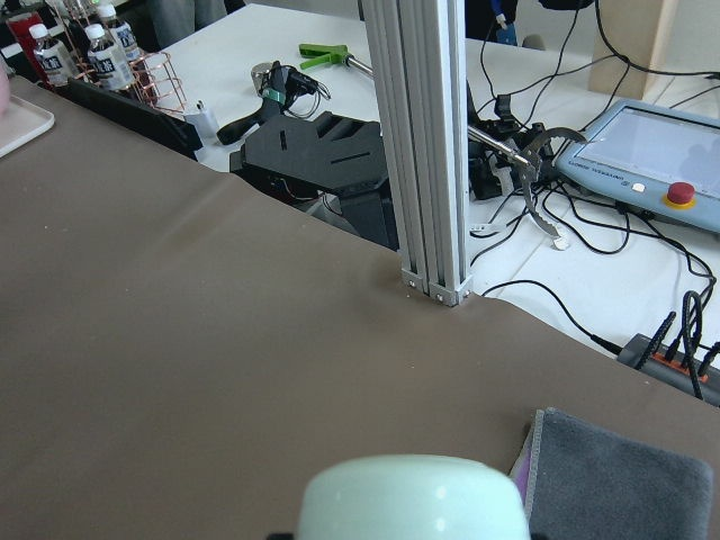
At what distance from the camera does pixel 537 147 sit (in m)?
0.698

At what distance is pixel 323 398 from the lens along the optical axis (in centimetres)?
46.6

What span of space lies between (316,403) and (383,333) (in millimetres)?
93

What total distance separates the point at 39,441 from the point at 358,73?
899mm

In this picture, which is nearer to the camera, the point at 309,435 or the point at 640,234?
the point at 309,435

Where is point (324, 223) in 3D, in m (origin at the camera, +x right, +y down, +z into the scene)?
(-0.045, -0.055, 0.633)

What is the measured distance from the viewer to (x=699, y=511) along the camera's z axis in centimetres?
34.7

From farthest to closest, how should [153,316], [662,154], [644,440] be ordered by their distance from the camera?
[662,154] → [153,316] → [644,440]

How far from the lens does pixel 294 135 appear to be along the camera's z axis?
2.472 feet

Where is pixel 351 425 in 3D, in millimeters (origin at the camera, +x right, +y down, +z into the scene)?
(-8, 134, 443)

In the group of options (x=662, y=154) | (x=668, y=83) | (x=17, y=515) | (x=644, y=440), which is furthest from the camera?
(x=668, y=83)

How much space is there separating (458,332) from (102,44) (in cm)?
90.3

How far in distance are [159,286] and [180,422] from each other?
0.193m

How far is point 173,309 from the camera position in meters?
0.576

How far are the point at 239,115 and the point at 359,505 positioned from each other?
1.070 metres

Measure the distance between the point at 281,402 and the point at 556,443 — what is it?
233 millimetres

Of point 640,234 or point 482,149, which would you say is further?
point 482,149

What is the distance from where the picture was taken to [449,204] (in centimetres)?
42.0

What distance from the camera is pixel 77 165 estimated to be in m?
0.843

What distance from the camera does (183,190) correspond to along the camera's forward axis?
739 mm

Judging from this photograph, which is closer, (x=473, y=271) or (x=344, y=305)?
(x=344, y=305)

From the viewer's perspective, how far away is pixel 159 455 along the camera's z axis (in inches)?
17.92

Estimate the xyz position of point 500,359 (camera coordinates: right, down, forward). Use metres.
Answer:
(0.123, 0.081, 0.462)
